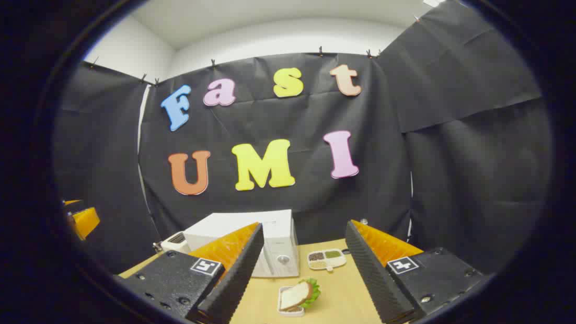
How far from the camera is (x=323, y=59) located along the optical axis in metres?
0.951

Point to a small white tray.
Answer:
(296, 313)

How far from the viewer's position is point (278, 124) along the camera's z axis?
3.126 ft

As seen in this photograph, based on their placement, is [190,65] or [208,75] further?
[190,65]

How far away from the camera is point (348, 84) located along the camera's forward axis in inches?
35.76

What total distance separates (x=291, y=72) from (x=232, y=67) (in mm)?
443

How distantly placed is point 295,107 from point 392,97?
641 millimetres

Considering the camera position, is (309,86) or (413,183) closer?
(413,183)

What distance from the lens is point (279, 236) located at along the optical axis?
0.485 metres

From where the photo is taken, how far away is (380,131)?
86.4 cm

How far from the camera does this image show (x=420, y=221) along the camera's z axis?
0.703 meters

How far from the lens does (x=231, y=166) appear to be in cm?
95.4

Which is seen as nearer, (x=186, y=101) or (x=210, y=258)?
(x=210, y=258)

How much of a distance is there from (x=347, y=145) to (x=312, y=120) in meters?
0.261

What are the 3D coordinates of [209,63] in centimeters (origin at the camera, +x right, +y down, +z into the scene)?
(-63.8, -87.3, 99.1)

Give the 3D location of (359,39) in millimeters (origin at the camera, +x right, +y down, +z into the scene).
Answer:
(799, -1612, 1292)

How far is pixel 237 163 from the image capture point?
953mm

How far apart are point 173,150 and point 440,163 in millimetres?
1518
